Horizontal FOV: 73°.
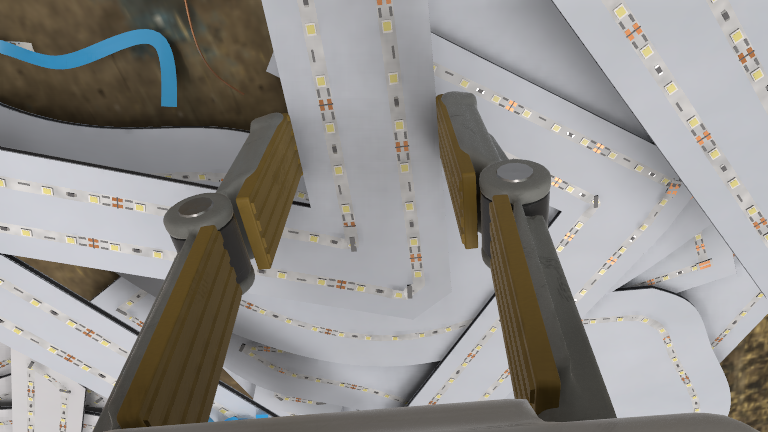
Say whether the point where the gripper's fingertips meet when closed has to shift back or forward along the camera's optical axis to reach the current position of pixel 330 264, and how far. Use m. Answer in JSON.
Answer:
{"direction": "forward", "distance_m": 0.044}

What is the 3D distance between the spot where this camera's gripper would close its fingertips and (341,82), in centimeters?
2.7

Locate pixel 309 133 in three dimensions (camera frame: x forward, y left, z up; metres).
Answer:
(0.184, 0.026, 0.029)

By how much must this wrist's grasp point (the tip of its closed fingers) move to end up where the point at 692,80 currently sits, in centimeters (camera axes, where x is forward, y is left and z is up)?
(0.3, -11.0, 2.6)

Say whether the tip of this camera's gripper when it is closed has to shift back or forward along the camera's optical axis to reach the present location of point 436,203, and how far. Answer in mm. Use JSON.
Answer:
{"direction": "forward", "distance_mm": 29}

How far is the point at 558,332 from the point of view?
8.4cm

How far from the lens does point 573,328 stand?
3.61 inches

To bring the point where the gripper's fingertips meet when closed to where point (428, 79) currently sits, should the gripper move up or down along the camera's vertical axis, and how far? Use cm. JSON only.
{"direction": "up", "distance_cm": 2.7}

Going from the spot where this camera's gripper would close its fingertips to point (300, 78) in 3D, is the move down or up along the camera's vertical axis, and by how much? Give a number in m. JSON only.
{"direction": "up", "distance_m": 0.027}

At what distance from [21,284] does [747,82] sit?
290mm

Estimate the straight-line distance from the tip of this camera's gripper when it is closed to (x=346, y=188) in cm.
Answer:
2.7

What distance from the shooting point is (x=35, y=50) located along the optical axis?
24.7cm

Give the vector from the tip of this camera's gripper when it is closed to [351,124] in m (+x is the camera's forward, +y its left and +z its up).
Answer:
(0.011, 0.005, 0.013)

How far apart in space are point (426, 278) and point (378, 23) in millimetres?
105

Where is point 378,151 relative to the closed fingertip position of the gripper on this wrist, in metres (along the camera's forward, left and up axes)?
(0.017, -0.004, 0.004)

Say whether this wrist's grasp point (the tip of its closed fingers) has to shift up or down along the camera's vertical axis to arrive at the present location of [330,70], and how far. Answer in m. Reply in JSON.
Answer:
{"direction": "up", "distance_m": 0.029}

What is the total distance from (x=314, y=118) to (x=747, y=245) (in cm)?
18.1

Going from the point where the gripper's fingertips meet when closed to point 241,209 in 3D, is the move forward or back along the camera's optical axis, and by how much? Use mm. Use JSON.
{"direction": "back", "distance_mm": 36}

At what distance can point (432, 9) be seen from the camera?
8.76 inches

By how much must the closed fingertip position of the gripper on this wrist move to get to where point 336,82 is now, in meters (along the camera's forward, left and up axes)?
(0.003, 0.010, 0.026)
